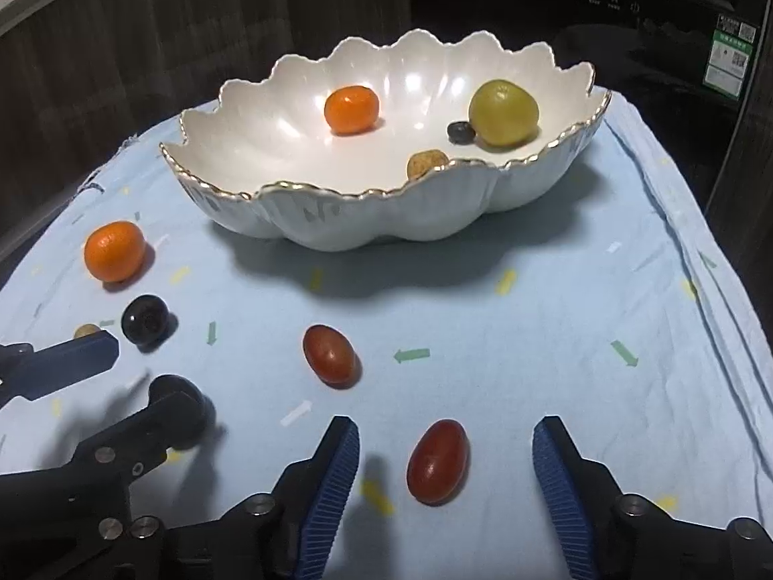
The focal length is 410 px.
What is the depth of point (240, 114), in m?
0.27
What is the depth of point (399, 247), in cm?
21.7
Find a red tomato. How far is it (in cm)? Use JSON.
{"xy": [437, 460], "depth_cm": 12.8}
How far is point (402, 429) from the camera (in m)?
0.15
